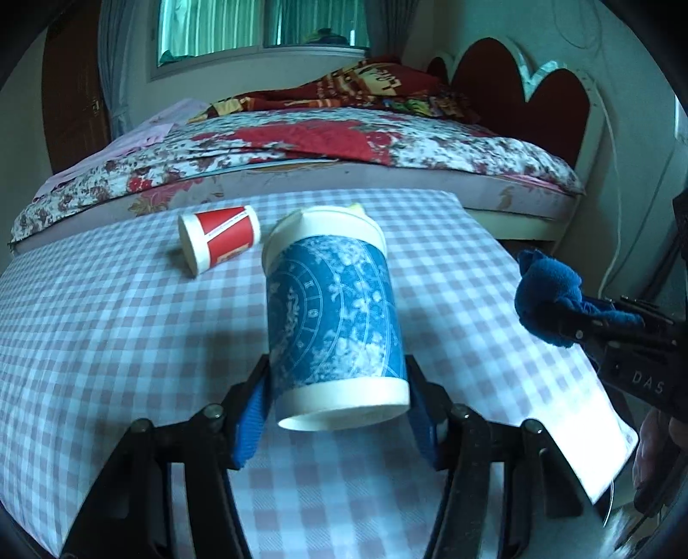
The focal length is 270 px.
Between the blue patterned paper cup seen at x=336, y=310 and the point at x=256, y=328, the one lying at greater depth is the point at x=256, y=328.
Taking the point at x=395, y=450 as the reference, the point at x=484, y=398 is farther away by 0.022 m.
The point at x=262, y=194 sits 0.464 m from the camera.
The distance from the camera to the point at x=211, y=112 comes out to 0.909 m.
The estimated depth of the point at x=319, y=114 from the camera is 0.697 m.
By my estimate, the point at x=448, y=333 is 0.216 m from the camera.
